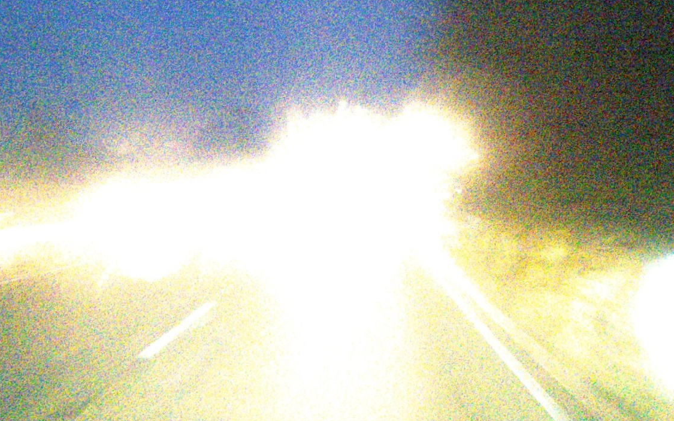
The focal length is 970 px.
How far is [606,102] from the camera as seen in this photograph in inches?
740

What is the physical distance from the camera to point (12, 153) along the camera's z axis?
24489 millimetres

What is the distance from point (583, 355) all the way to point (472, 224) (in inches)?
769

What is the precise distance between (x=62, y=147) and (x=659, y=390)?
20.3 m

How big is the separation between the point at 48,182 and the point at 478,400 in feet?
64.2

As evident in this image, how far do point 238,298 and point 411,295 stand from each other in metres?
2.60

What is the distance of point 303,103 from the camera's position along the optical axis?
5297 cm

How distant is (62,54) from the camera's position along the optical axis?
24.5 metres

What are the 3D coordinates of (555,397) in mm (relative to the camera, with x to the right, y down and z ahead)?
(1669, 1366, 7378)

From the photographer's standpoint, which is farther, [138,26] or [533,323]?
[138,26]

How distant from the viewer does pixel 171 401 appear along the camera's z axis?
7099mm

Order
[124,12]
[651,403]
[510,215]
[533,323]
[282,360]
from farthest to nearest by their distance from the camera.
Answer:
[124,12] > [510,215] > [533,323] > [282,360] > [651,403]

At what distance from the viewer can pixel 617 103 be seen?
19.5 m

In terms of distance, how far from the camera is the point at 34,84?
80.8 ft

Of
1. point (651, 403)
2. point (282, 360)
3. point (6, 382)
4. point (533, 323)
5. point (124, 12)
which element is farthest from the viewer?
point (124, 12)

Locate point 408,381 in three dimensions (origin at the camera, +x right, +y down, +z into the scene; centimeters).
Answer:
(59, 134, 793)

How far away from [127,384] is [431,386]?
2.37 metres

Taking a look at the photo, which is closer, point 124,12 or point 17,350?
point 17,350

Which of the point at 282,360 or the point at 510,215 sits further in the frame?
the point at 510,215

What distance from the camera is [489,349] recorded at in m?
9.75

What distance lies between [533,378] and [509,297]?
4707 mm

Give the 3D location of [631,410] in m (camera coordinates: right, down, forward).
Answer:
(2.07, 1.34, 6.76)

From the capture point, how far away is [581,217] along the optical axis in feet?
53.4
